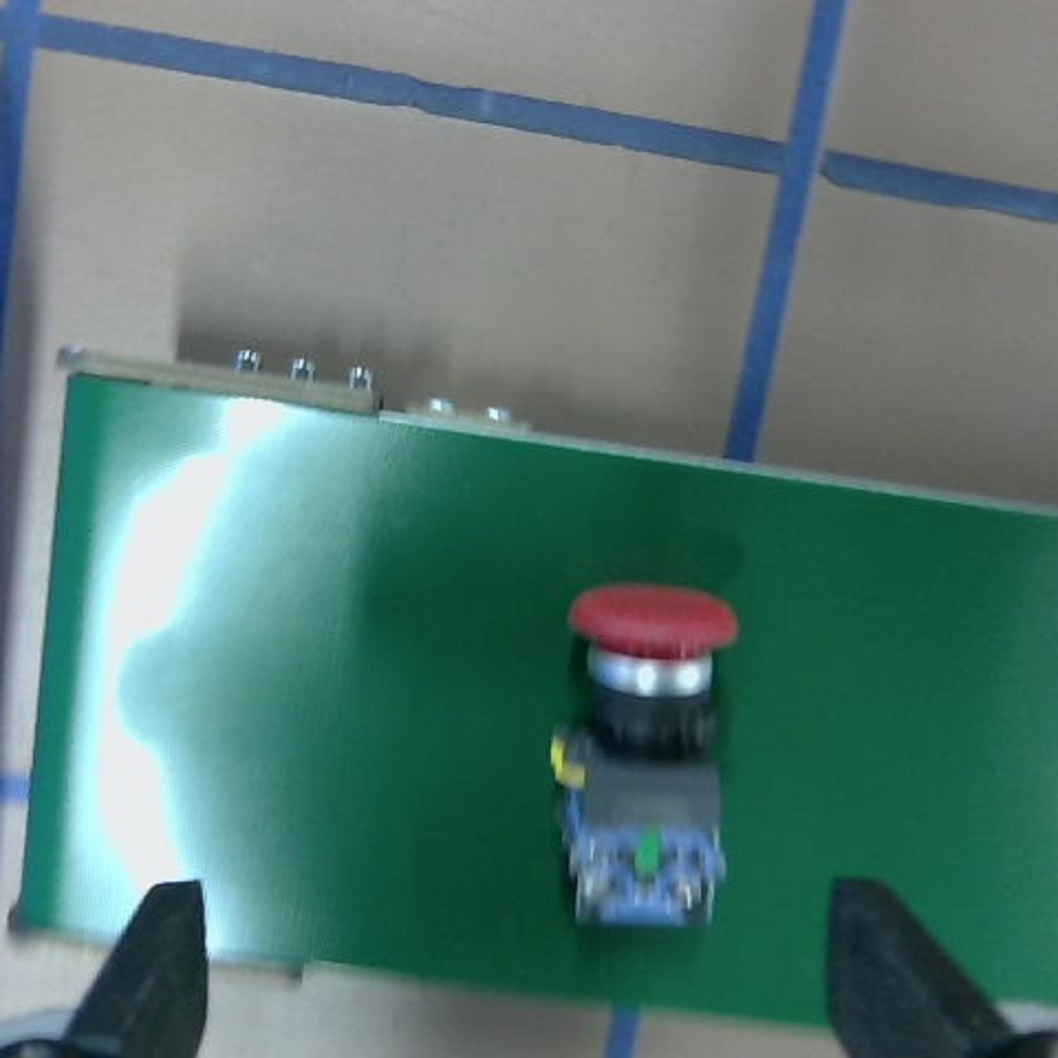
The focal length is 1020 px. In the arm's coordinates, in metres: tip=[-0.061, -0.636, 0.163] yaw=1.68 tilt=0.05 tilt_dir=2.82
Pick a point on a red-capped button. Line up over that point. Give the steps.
Red-capped button: at (657, 622)
Where the gripper would land: (488, 726)
Gap right in the picture ≈ 0.041 m
Gap up in the picture ≈ 0.029 m
Picture right, in the arm's axes = (cos(yaw), sin(yaw)) = (cos(1.68), sin(1.68)) = (-0.109, 0.994)
Picture up, in the arm's axes = (-sin(yaw), cos(yaw)) = (-0.994, -0.109)
Move = gap right × picture right + gap up × picture up = 0.041 × (-0.109, 0.994) + 0.029 × (-0.994, -0.109) = (-0.033, 0.038) m
Goal = tip + move = (-0.061, -0.636) + (-0.033, 0.038) = (-0.094, -0.598) m
Distance to move = √((-0.033)² + 0.038²) = 0.050 m
Lined up to begin with (within 0.02 m)? 0.050 ≥ 0.02, so no
